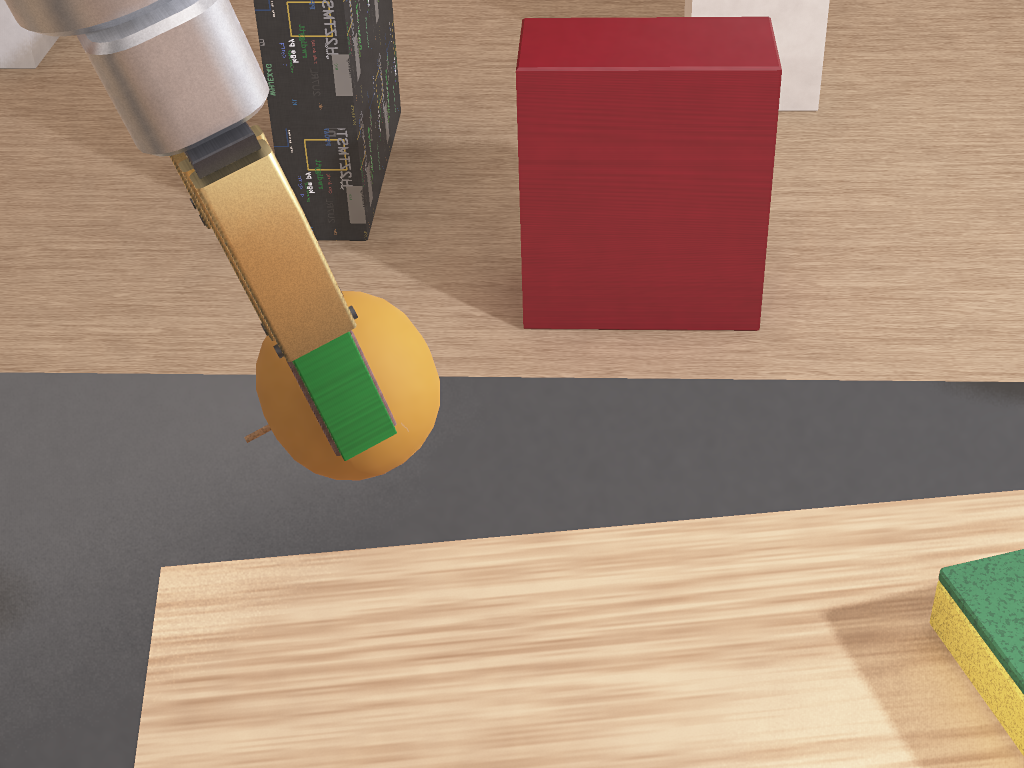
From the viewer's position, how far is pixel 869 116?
2.872 metres

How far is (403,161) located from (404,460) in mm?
2287

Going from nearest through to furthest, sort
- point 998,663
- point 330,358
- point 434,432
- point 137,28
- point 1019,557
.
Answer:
1. point 137,28
2. point 330,358
3. point 998,663
4. point 1019,557
5. point 434,432

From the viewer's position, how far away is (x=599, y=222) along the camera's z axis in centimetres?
218.5

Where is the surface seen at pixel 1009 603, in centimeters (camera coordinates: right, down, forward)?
(20.4, 9.0, 59.8)

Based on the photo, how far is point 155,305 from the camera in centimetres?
240.0

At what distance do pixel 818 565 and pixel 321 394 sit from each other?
0.925ft

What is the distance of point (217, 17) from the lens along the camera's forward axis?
41.5cm

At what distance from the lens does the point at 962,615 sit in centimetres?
60.3

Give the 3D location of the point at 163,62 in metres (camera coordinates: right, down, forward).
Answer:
(-0.098, -0.091, 0.413)

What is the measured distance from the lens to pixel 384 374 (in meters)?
0.518

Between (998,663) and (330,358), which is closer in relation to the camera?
(330,358)

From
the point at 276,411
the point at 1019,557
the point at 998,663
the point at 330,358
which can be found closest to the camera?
the point at 330,358

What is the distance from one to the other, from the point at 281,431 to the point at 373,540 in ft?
0.562

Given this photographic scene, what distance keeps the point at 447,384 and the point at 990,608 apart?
1.025 feet

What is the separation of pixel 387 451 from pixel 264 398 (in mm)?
49

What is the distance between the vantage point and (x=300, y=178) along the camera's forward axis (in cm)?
247.5

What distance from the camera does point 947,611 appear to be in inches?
24.19

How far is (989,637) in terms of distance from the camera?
1.916 ft

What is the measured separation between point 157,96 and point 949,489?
44.6 cm

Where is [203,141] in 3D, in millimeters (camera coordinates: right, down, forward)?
(-91, -72, 431)

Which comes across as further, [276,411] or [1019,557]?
[1019,557]
